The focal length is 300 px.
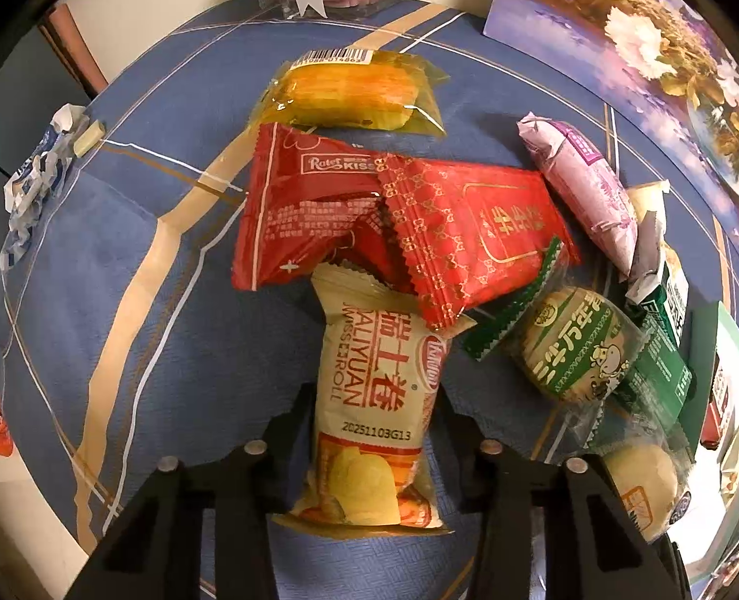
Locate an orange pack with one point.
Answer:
(351, 93)

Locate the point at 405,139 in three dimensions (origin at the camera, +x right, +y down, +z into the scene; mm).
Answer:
(21, -95, 158)

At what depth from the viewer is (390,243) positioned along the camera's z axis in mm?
95

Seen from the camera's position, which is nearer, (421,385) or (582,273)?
(421,385)

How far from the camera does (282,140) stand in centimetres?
9.4

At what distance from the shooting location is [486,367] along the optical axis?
0.124m

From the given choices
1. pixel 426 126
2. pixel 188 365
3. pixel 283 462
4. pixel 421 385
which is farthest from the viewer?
pixel 426 126

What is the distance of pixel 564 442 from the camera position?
11.3 cm

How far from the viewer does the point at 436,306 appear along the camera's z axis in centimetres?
8.8

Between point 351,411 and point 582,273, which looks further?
point 582,273

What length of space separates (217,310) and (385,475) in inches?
4.14

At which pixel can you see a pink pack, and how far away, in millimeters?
[585, 185], 114 millimeters

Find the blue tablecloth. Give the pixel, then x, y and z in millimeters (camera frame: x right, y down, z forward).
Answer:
(176, 360), at (-96, 29, 124)

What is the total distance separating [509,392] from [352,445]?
79mm

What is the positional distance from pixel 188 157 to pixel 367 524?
224 millimetres

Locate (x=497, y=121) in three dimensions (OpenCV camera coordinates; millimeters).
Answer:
(88, -124, 165)

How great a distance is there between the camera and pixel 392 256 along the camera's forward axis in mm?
96

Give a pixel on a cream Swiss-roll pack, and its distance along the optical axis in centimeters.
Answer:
[370, 418], 8.4 centimeters

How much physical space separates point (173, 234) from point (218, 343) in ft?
0.242

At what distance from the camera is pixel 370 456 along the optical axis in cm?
8.0

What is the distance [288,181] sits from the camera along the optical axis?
0.296 ft

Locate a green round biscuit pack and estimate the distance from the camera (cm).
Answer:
[574, 346], 9.5 cm
